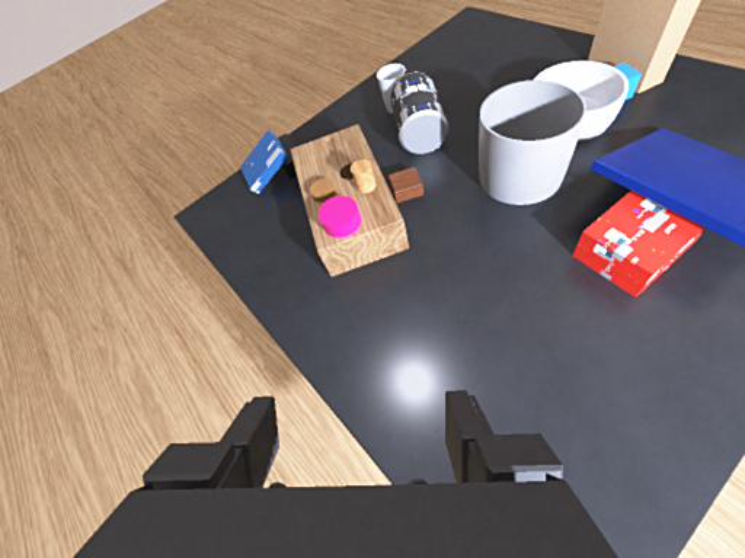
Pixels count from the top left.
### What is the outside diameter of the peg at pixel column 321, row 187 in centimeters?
about 3.4 cm

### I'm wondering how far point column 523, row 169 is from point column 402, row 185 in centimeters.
about 16.1 cm

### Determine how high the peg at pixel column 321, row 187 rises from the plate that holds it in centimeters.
about 1.1 cm

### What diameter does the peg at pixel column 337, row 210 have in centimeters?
about 4.9 cm

